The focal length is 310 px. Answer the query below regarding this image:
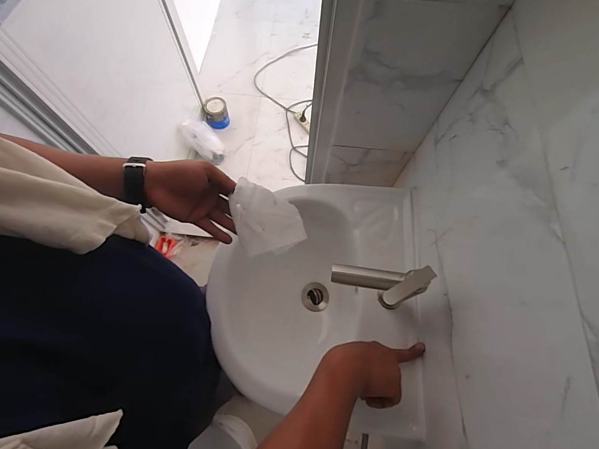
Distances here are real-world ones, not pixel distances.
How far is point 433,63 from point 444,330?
40.4cm

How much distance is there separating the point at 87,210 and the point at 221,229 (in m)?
0.22

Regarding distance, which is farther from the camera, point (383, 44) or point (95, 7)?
point (95, 7)

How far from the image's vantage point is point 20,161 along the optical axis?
218 mm

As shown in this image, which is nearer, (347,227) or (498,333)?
(498,333)

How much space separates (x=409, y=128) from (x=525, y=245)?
26.6 cm

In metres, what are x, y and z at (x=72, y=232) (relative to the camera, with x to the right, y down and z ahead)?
(-0.176, 0.006, 0.239)

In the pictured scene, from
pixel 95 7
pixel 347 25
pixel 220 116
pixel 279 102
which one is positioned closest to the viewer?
pixel 347 25

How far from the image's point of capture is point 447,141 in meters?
0.49

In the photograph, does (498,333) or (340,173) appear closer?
(498,333)

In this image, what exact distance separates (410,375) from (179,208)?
440 millimetres

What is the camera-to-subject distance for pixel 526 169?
12.02 inches

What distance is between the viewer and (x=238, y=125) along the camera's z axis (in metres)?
1.78

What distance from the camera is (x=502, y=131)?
1.144ft

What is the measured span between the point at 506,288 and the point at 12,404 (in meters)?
0.54

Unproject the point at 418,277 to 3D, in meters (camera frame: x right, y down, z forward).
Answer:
(0.149, 0.065, 0.401)

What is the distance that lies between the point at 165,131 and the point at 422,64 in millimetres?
1358

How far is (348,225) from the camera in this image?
0.61 meters

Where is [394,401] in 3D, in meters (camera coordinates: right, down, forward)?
(0.128, 0.240, 0.444)

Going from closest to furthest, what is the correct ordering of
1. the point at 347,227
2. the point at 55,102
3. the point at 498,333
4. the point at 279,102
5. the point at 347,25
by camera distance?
the point at 347,25, the point at 498,333, the point at 347,227, the point at 55,102, the point at 279,102

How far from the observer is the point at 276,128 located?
1.77 m

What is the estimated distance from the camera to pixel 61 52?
1211 millimetres

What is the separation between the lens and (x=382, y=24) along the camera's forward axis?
0.38 meters
